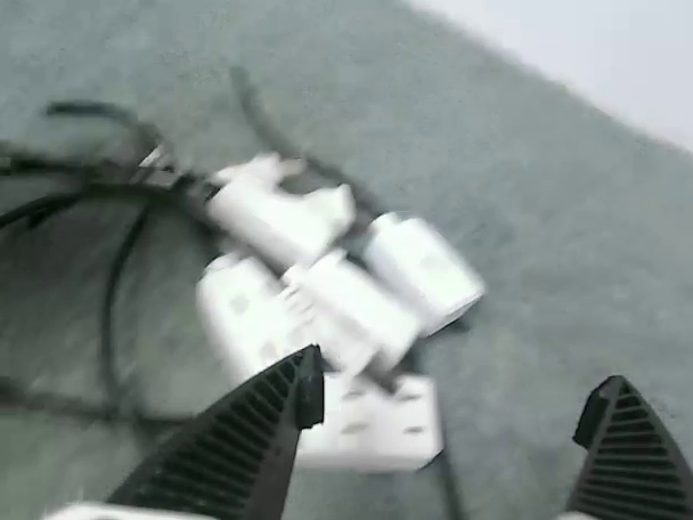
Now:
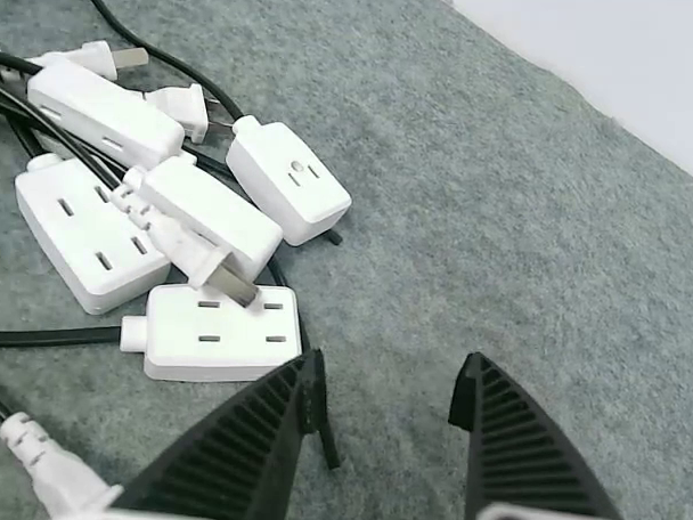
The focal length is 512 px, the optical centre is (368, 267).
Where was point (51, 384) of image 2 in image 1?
hidden
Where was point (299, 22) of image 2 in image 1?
[426, 120]
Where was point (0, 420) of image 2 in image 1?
hidden
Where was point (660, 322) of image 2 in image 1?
out of view
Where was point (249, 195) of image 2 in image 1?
[390, 287]
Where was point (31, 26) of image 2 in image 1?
[210, 145]
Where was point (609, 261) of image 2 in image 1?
out of view
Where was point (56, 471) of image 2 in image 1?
out of view
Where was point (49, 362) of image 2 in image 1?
hidden
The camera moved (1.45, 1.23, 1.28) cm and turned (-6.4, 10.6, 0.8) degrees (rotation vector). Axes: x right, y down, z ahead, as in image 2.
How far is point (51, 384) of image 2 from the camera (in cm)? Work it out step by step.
In image 1: hidden, so can't triangulate
Depth ≈ 15.3 cm
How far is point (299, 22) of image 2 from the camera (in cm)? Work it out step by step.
In image 1: (426, 120)
Lens distortion: small
Without the rotation = (426, 120) rotated by (6.4, -10.6, -0.8) degrees = (329, 56)
Disparity in y = 56 − 22 = 34 px
Pixels from centre = 56 − 267 = -211 px
Depth = (focal length × move down − pixels from centre × move ahead) / disparity = (512 × 1.23 − (-211) × 1.28) / 34 = (629.76 − (-270.08)) / 34 = 899.84 / 34 = 26.5 cm
